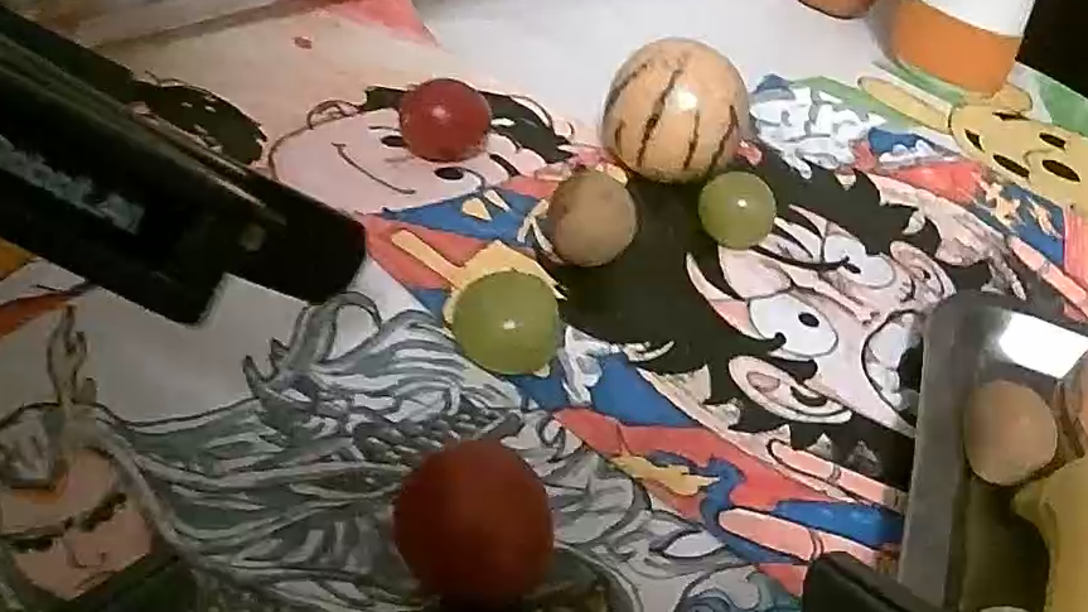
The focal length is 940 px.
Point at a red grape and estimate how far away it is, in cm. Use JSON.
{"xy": [441, 119], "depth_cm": 31.0}
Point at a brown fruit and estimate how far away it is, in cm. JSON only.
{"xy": [593, 216], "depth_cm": 27.0}
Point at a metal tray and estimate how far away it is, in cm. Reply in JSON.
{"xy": [943, 424], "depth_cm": 23.3}
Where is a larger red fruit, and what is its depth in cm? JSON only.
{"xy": [473, 523], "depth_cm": 16.7}
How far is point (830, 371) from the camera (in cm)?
26.4
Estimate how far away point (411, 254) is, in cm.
26.5
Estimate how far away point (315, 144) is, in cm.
31.9
